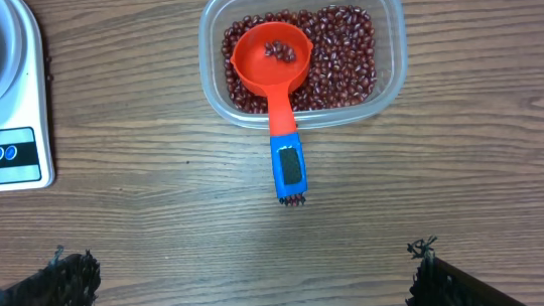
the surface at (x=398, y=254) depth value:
0.318 m
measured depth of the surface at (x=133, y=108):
0.332 m
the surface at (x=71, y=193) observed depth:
0.334 m
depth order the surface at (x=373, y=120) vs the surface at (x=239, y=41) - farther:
The surface at (x=373, y=120)
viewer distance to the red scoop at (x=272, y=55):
0.297 m
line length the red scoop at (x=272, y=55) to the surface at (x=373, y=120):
0.115 m
